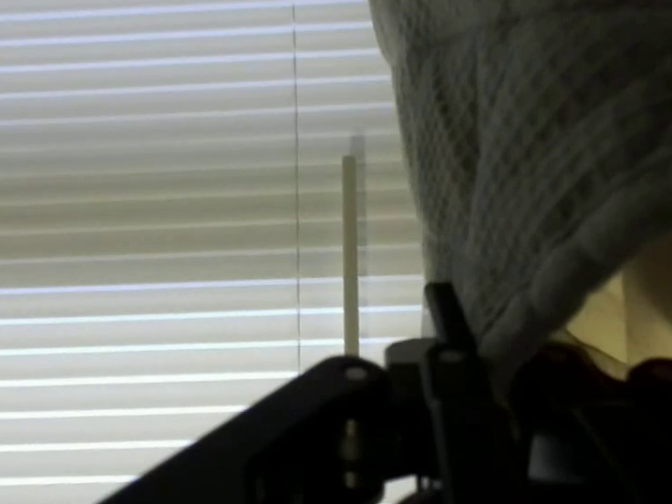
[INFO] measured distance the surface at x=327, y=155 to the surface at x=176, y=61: 13.7 cm
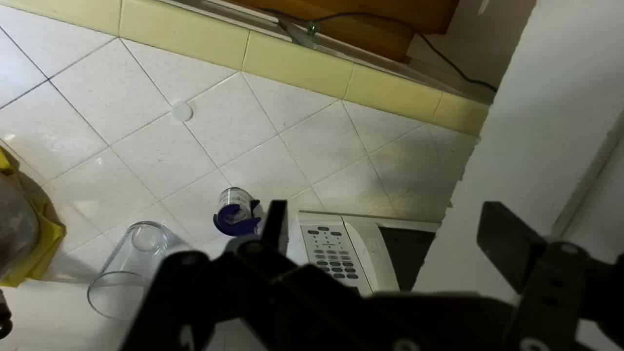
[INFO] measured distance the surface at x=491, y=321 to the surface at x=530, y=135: 13.0 cm
